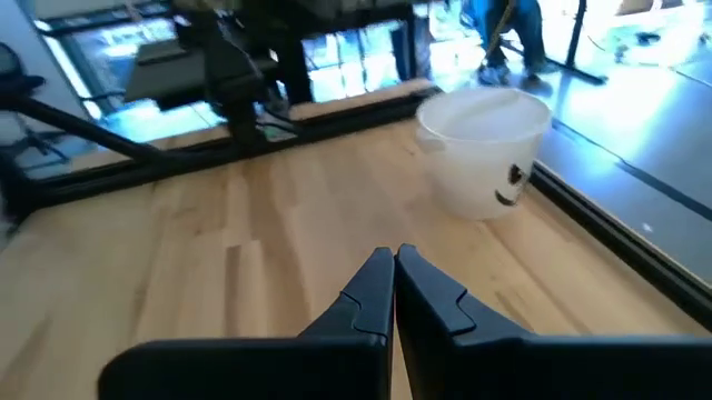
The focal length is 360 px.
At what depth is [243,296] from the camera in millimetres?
392

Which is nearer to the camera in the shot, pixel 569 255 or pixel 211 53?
pixel 569 255

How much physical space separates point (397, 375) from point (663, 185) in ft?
6.812

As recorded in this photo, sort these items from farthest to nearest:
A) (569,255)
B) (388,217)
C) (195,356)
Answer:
(388,217), (569,255), (195,356)

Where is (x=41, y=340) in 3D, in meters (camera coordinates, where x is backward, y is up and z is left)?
(-0.375, -0.147, 0.337)

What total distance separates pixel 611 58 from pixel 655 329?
363.4cm

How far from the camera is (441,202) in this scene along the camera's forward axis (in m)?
0.472

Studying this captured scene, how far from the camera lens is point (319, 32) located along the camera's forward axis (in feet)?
0.862

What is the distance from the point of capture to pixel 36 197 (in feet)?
1.880

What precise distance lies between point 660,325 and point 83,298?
591 millimetres

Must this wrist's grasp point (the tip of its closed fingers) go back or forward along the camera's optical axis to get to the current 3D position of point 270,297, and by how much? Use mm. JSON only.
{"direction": "forward", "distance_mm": 277}

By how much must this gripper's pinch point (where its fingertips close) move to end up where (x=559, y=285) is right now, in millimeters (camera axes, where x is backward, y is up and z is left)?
(-244, -65, -182)

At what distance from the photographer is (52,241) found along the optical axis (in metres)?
0.512

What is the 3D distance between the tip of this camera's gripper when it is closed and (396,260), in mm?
16

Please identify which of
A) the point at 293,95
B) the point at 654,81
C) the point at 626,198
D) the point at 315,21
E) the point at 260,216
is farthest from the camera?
the point at 654,81

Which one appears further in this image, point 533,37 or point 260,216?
point 533,37

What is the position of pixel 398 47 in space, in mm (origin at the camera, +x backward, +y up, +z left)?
(-2737, 1165, -271)

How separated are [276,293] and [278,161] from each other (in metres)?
0.288

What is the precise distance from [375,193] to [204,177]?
0.302 metres

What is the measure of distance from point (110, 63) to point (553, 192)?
10.966 feet

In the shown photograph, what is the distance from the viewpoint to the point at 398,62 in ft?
9.237

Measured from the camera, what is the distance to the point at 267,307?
0.376 meters

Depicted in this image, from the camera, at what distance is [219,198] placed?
0.549 m

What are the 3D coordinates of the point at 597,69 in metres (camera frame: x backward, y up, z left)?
(-2.953, 1.082, -1.937)

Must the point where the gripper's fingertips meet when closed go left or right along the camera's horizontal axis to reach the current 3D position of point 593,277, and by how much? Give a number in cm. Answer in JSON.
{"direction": "right", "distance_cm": 21.8}

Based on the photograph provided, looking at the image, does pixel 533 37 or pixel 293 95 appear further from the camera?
pixel 533 37

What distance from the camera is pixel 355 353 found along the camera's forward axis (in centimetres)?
3.5
